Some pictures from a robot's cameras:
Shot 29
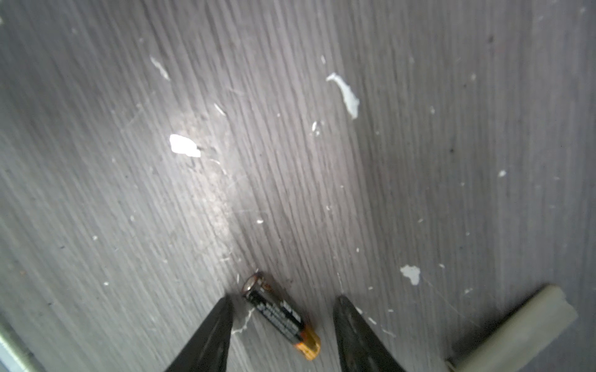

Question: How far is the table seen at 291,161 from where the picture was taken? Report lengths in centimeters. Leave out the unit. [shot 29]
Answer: 7.8

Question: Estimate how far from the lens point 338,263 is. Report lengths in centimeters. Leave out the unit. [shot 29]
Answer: 9.0

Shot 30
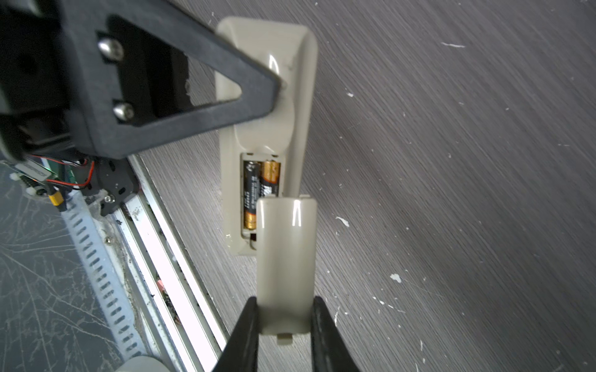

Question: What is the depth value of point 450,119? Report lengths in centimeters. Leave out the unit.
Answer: 22.0

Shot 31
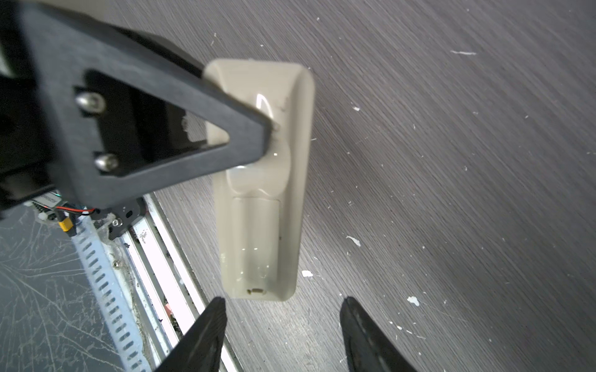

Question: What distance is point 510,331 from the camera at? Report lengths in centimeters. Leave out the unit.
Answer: 18.7

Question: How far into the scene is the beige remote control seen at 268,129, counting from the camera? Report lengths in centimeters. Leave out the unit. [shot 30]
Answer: 10.6

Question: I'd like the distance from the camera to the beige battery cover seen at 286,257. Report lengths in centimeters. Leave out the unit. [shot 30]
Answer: 8.3

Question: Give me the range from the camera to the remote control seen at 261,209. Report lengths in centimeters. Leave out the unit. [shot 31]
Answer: 9.8

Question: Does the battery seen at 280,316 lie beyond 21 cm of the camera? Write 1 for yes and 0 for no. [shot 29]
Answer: 0

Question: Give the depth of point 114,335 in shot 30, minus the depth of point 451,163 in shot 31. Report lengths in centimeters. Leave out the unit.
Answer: 5.0

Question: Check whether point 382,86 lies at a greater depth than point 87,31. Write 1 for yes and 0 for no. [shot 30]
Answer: 1

